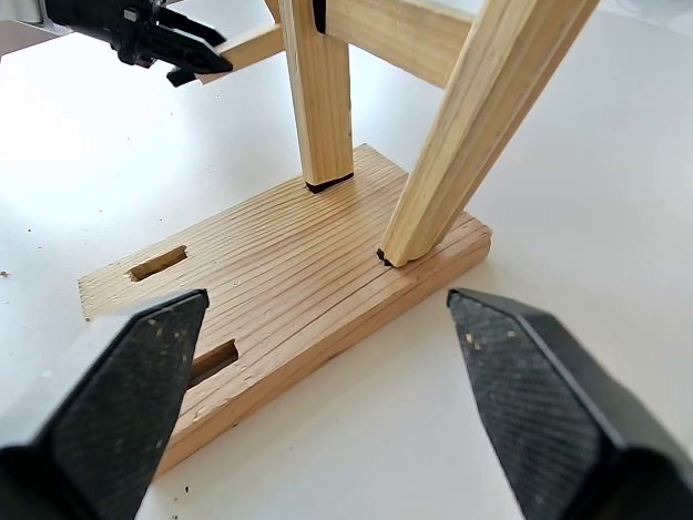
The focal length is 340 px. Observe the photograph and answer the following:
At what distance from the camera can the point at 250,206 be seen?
243 millimetres

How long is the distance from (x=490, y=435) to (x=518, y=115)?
0.373 ft

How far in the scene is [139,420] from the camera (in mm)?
67

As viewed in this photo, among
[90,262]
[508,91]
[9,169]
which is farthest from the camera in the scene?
[9,169]

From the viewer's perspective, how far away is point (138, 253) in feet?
0.723

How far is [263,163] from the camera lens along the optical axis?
31.3cm

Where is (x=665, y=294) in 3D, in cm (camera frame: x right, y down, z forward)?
(18.7, 2.0, 19.9)

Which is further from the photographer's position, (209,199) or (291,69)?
(209,199)

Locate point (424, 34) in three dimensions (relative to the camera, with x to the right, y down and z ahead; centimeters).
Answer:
(3.1, -8.9, 13.9)

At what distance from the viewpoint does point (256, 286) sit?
197mm

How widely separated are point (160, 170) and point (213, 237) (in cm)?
14.4

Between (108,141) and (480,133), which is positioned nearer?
(480,133)

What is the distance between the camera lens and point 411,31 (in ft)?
0.472

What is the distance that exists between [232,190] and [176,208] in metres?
0.048

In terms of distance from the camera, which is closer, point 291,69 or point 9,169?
point 291,69

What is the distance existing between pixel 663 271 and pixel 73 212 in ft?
1.443

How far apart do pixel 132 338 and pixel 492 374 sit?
0.259ft

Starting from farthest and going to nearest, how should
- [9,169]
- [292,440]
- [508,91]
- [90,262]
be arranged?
[9,169]
[90,262]
[292,440]
[508,91]

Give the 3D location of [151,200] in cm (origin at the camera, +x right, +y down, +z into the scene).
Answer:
(-16.8, -5.1, 29.2)

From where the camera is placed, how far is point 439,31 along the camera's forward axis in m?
0.133

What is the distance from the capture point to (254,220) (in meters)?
0.234

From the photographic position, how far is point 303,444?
6.37 inches

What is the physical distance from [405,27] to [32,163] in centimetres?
40.0
